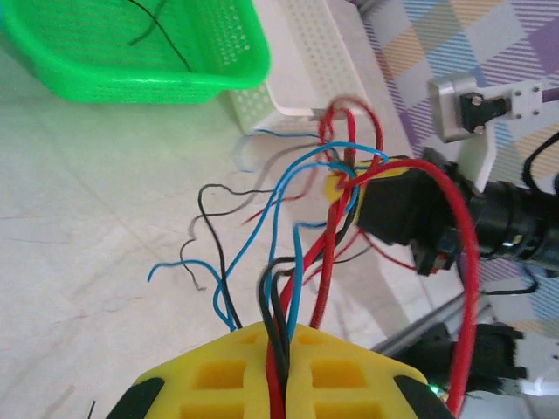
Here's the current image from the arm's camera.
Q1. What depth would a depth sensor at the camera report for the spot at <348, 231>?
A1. 0.543 m.

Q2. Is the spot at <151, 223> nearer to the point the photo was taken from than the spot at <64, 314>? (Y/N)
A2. N.

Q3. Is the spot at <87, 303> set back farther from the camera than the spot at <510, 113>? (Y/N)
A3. Y.

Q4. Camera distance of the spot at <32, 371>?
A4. 0.266 m.

